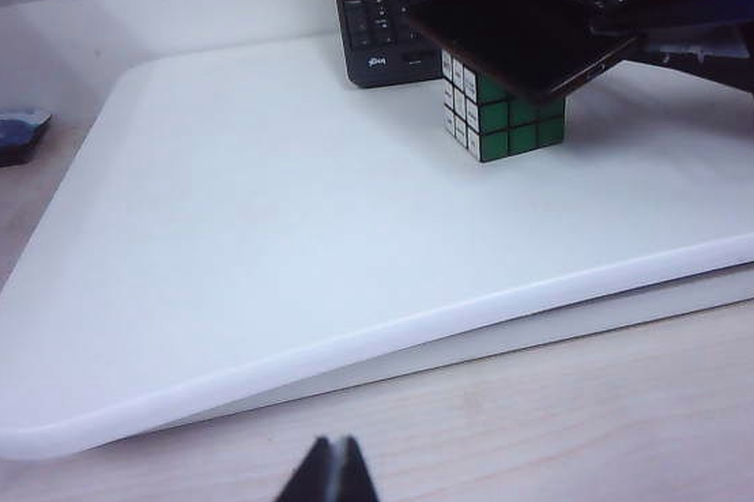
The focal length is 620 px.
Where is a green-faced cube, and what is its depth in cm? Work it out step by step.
Location: (498, 125)
Edge pixels: (444, 98), (553, 144)
Apparent size = √((553 − 444)² + (144 − 98)²) = 118 px
Actual size ≈ 7.5 cm
Depth = focal length × actual size ÷ apparent size = 620 × 7.5 ÷ 118 = 39.4 cm
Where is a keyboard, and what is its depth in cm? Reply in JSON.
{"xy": [385, 52], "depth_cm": 50.1}
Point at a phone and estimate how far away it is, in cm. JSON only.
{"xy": [526, 37], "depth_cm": 34.4}
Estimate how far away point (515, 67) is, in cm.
32.6
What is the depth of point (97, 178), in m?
0.410
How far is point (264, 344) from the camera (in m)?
0.263
